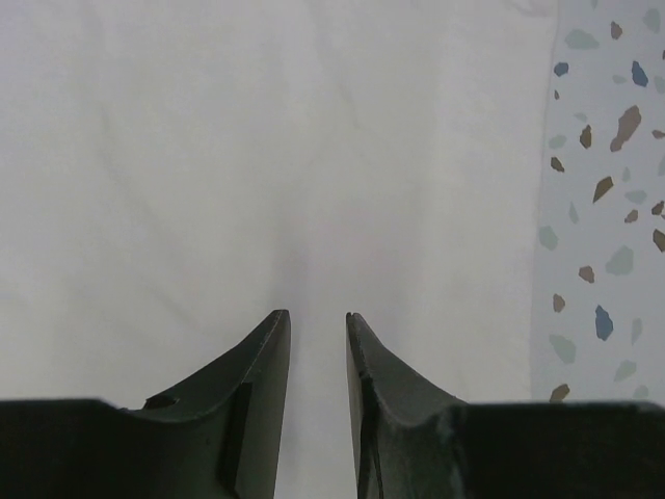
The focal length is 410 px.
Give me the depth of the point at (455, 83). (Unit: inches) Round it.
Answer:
The camera is 9 inches from the point at (455, 83).
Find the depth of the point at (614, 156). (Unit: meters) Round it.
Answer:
It's about 0.23 meters away.
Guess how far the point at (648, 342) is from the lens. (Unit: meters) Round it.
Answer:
0.23 meters from the camera.
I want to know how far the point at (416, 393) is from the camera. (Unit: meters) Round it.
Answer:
0.08 meters, roughly.
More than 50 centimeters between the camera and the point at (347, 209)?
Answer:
No
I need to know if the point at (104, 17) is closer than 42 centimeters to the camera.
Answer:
Yes
